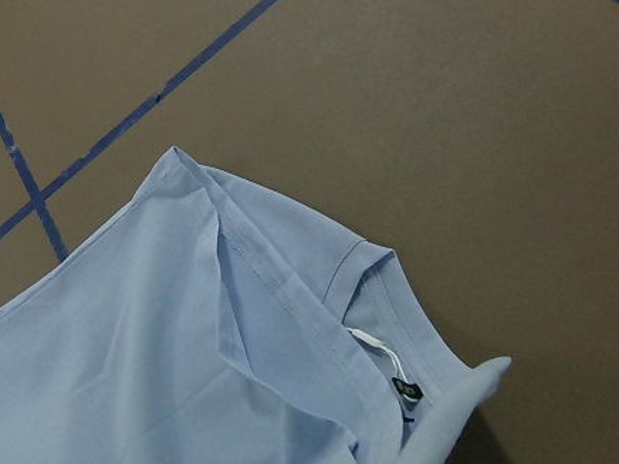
Q: From the camera's point of view, is pixel [457, 395] or pixel [552, 2] farther away?
A: pixel [552, 2]
Q: Let me check the distance from pixel [303, 329] to pixel [618, 212]. Report lengths in cm. Just the number.
A: 18.7
Q: Find the depth of pixel [236, 385]. Report lengths in cm. Just the number.
A: 39.9
Q: Measure the straight-line distance from pixel [497, 275] to pixel [552, 2]. Report lengths in cm. Just the number.
A: 17.5
Q: How far back from the lens is pixel [73, 451] (cm)? Just the number.
A: 43.3
